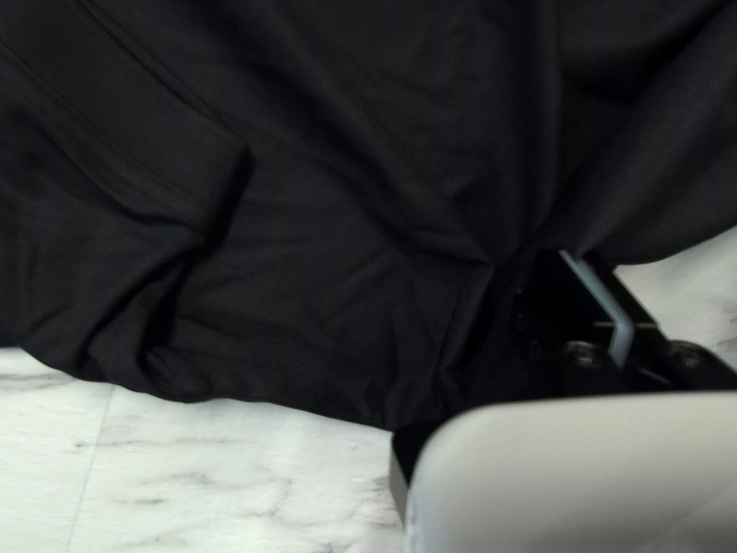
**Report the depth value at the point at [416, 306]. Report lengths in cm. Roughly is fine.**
25 cm

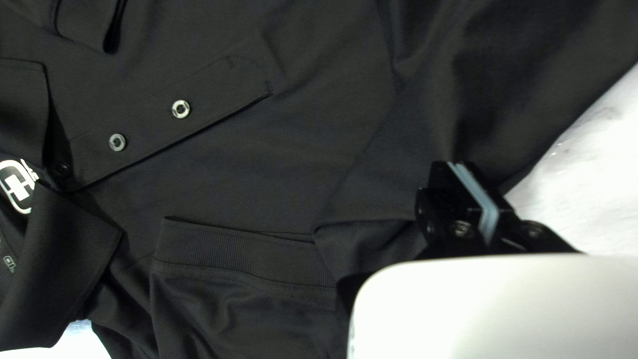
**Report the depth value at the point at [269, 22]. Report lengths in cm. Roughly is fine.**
20 cm

